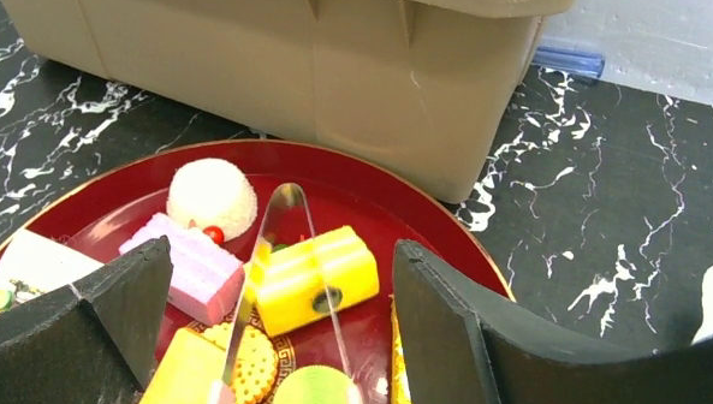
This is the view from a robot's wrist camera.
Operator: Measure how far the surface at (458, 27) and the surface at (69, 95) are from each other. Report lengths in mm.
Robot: 336
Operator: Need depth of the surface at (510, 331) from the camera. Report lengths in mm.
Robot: 83
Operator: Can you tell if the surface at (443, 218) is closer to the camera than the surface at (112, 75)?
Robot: Yep
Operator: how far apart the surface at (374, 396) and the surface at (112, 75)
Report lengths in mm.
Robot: 326
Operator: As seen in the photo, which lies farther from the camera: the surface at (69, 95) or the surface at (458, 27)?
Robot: surface at (69, 95)
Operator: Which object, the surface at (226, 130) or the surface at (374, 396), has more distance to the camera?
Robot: surface at (226, 130)
